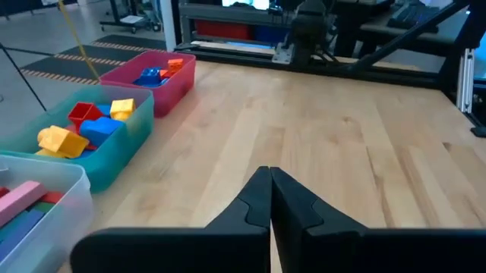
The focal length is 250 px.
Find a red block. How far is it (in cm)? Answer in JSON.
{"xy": [85, 112], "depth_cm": 38.0}
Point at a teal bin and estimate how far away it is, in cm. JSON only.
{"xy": [107, 161], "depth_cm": 31.9}
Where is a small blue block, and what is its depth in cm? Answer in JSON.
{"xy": [102, 108], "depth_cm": 42.2}
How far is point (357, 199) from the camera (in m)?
0.330
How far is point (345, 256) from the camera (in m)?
0.040
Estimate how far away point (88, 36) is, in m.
3.116
